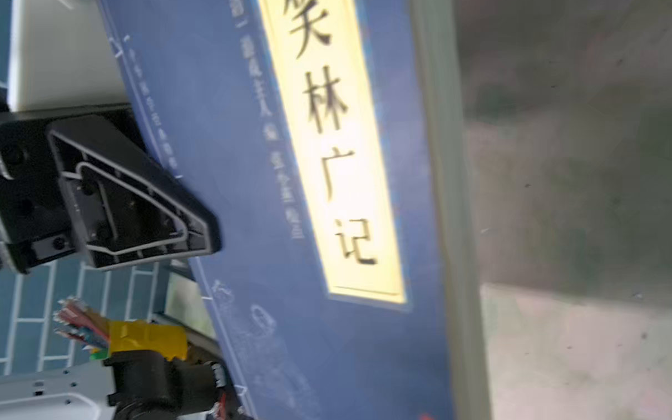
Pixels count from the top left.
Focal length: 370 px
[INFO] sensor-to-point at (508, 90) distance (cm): 30.5
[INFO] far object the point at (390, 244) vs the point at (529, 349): point at (529, 349)
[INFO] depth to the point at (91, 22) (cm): 16.5
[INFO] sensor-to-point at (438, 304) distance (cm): 9.1
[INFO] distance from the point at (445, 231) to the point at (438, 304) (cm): 1.7
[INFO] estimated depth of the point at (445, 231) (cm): 8.9
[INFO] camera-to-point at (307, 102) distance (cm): 10.3
